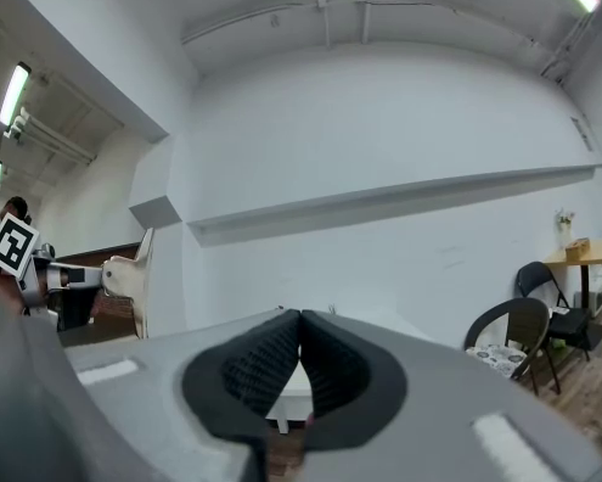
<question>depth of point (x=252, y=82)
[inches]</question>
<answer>49.5 inches</answer>
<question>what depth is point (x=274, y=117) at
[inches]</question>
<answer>45.2 inches</answer>
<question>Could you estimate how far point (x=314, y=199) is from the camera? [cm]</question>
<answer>103.5 centimetres</answer>
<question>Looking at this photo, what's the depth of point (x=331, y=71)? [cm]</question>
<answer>115.3 centimetres</answer>
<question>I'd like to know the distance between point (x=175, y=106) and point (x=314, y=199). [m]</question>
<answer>1.405 metres</answer>
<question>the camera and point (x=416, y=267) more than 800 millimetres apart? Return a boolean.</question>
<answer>true</answer>
